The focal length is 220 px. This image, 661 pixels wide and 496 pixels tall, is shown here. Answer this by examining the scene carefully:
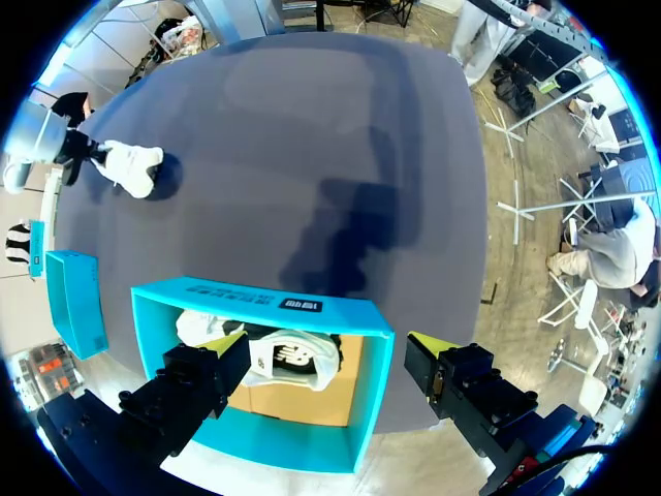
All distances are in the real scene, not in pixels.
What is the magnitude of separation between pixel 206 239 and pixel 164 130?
0.33m

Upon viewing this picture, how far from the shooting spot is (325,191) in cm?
35.7

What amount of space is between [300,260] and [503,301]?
1.52 metres

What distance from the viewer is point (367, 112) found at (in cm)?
35.1

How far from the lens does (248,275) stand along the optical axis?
362mm

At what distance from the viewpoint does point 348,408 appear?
362 mm

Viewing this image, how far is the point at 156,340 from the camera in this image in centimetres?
27.0

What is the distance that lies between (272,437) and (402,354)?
0.31 meters

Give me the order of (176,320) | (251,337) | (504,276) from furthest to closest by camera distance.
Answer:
1. (504,276)
2. (176,320)
3. (251,337)

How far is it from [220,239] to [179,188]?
6.19 inches

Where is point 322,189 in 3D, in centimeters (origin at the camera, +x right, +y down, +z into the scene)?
(-1.0, -10.7, 35.7)

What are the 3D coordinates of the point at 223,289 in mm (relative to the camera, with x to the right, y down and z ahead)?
(-167, 58, 316)

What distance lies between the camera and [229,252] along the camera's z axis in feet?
1.19

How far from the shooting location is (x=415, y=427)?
364mm

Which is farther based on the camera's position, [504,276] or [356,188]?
[504,276]

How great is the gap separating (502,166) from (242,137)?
1.64 m

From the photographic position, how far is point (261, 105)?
354 millimetres

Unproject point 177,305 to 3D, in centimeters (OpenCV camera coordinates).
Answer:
(-19.3, 6.6, 22.3)

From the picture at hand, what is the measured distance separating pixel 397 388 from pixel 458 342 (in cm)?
15.3

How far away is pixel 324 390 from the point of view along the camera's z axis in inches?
14.22

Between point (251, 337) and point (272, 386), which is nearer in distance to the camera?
point (251, 337)

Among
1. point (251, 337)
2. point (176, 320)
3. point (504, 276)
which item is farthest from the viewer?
point (504, 276)

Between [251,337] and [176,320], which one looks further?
[176,320]
